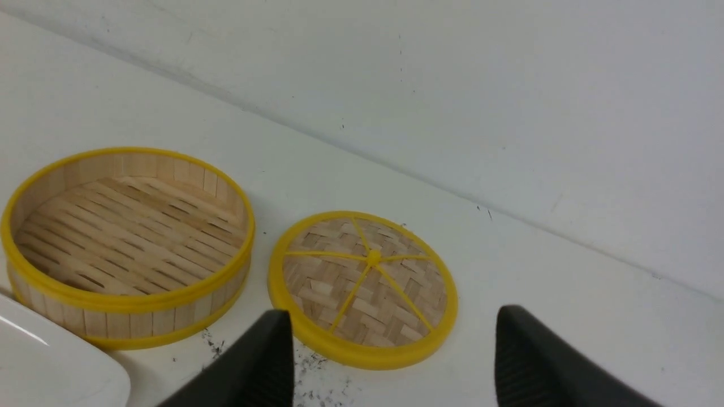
**What distance separates the surface at column 345, row 304 from the camera? Roughly is fine.**
I'd say 53cm.

**Between the surface at column 637, row 252 and the surface at column 76, row 327, what's closest to the camera?**
Pretty sure it's the surface at column 76, row 327.

**Please determine how far apart the surface at column 76, row 327 and the surface at column 345, row 304 are. Roughly is fine.**
I'd say 24cm.

**Could you estimate how far the surface at column 516, row 273 is from the camera? Roughly is fine.**
Around 69cm.

